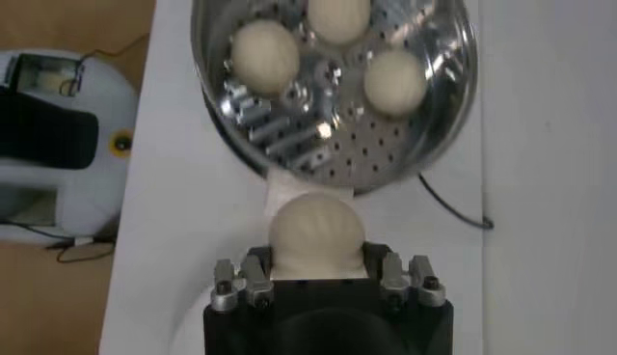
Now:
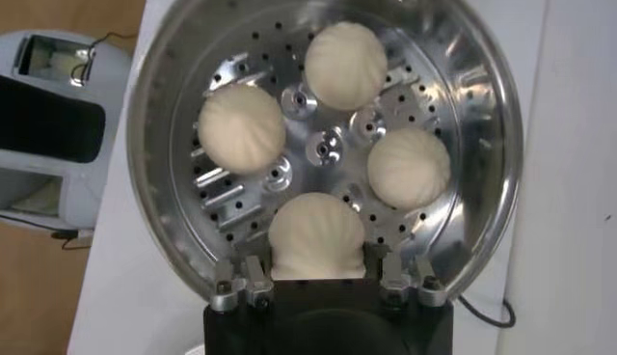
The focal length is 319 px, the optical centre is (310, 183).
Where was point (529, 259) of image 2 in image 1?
[499, 182]
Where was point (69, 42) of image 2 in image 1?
[58, 59]
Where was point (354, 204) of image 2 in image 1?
[356, 115]
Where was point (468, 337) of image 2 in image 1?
[459, 252]
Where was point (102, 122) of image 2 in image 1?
[96, 129]
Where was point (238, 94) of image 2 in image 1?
[265, 24]
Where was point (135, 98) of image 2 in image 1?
[193, 20]
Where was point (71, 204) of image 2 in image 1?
[68, 211]
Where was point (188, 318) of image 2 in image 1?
[216, 257]
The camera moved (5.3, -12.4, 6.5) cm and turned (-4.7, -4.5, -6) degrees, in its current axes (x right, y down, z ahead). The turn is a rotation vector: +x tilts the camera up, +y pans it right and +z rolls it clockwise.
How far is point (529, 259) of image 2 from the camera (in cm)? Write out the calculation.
In image 1: (499, 182)
Lens distortion: small
Without the rotation = (499, 182) rotated by (4.7, 4.5, 6) degrees = (535, 177)
Parallax in y = 177 - 259 = -82 px
Pixels from centre = 177 - 183 = -6 px
Depth = (focal length · move down - pixels from centre · move ahead) / parallax = (319 · (-12.4) - (-6) · 6.5) / (-82) = (-3955.6 - (-39)) / (-82) = -3916.6 / (-82) = 47.8 cm
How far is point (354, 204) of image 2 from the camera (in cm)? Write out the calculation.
In image 1: (356, 115)
Lens distortion: small
Without the rotation = (356, 115) rotated by (4.7, 4.5, 6) degrees = (392, 93)
Parallax in y = 93 - 204 = -111 px
Pixels from centre = 93 - 183 = -90 px
Depth = (focal length · move down - pixels from centre · move ahead) / parallax = (319 · (-12.4) - (-90) · 6.5) / (-111) = (-3955.6 - (-585)) / (-111) = -3370.6 / (-111) = 30.4 cm
